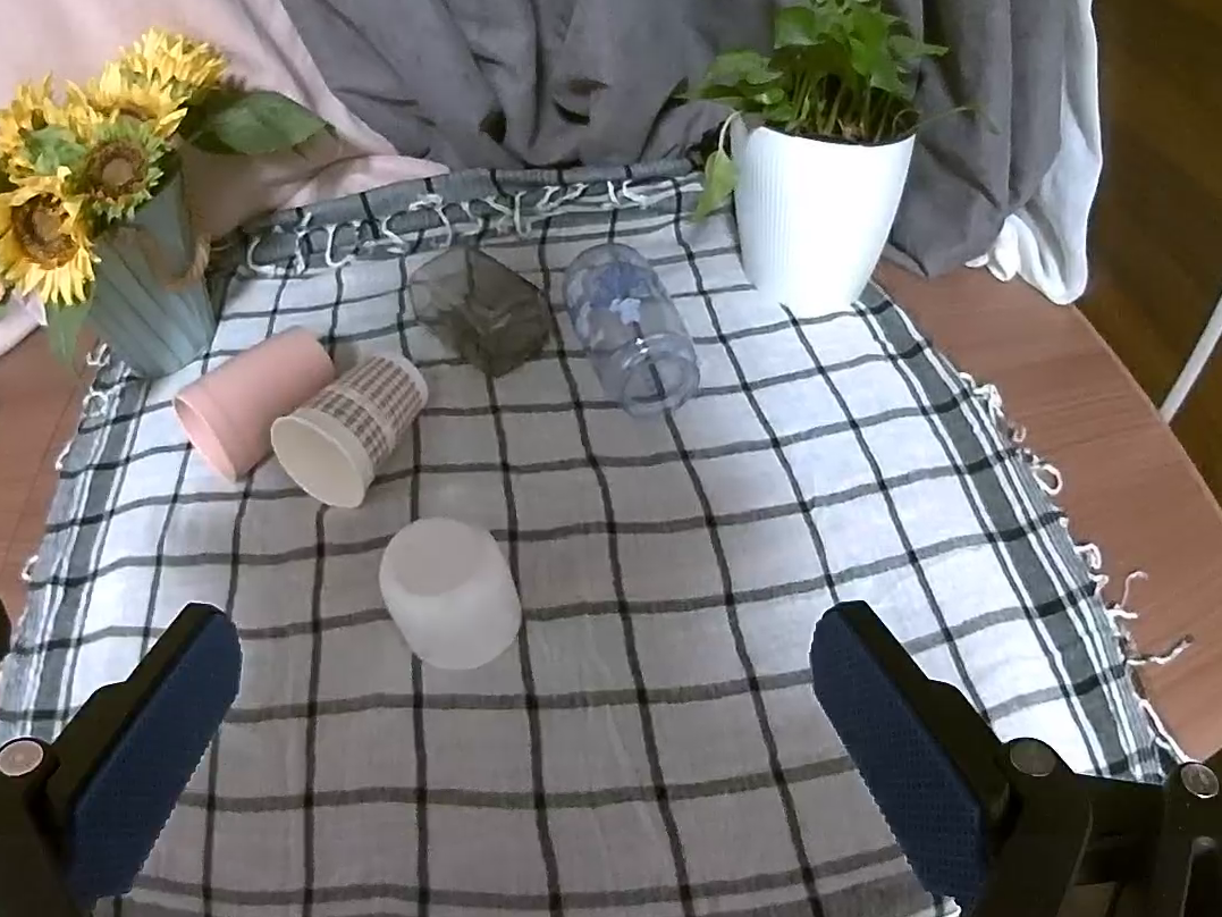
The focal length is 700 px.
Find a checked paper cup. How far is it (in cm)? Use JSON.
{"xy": [351, 426], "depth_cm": 40.9}
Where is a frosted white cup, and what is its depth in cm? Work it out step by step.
Pixel: (449, 590)
Opposite edges: (396, 624), (505, 560)
Apparent size = √((505 - 396)² + (624 - 560)²) = 126 px
True size ≈ 6.2 cm
Depth = focal length × true size / apparent size = 700 × 6.2 / 126 = 34.4 cm
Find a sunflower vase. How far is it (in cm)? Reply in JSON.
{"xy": [152, 299], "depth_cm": 50.2}
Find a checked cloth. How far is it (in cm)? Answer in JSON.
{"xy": [629, 764], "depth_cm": 30.5}
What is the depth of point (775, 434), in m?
0.437
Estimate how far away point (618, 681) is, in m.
0.337
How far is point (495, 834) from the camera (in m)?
0.288
